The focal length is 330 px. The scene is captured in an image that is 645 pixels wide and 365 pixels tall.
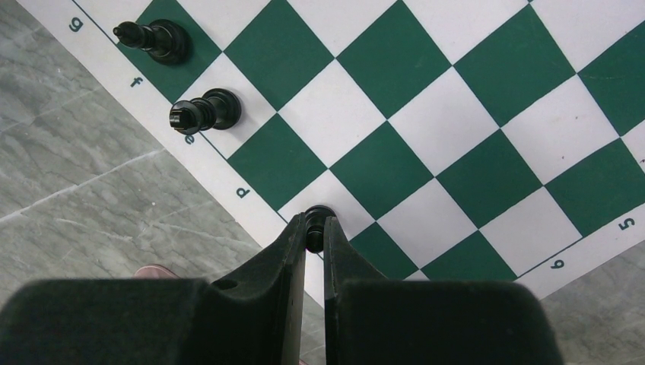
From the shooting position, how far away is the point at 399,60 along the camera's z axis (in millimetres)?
148

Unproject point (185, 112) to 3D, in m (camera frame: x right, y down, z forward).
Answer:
(-0.053, -0.025, 0.121)

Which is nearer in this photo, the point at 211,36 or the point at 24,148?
the point at 211,36

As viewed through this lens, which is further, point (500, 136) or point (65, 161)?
point (65, 161)

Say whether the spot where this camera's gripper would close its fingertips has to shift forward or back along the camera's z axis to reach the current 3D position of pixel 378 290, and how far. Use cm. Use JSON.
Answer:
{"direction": "back", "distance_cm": 11.7}

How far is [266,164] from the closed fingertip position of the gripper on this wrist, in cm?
4.2

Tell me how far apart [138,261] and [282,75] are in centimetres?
13.9

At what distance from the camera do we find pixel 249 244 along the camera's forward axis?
18.4cm

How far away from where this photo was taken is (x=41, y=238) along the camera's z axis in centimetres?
19.5

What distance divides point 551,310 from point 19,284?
1.051 feet

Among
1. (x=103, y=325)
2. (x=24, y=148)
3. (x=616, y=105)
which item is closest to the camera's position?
(x=103, y=325)

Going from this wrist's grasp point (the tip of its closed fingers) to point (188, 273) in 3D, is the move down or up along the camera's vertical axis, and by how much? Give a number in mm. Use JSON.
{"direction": "down", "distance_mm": 36}

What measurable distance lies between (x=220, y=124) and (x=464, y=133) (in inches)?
4.52

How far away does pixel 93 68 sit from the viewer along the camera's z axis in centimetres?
16.0

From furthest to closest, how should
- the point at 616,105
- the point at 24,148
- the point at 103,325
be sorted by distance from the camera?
the point at 24,148, the point at 616,105, the point at 103,325

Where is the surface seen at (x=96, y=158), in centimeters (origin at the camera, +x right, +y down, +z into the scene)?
(-12.5, -1.2, 17.6)

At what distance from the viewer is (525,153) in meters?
0.156

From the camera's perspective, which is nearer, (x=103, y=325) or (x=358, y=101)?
(x=103, y=325)

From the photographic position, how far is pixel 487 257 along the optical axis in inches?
6.83

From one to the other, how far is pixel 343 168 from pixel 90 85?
13.4 centimetres

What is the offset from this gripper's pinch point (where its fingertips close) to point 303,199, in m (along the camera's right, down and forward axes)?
(-0.007, -0.009, 0.023)

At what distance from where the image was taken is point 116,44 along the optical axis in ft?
0.511

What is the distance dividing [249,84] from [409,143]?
0.268ft

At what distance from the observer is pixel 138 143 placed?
0.563ft

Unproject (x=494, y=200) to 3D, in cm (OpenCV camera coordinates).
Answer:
(8.3, 1.0, 16.4)

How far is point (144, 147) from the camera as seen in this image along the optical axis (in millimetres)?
172

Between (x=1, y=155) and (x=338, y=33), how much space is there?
194 millimetres
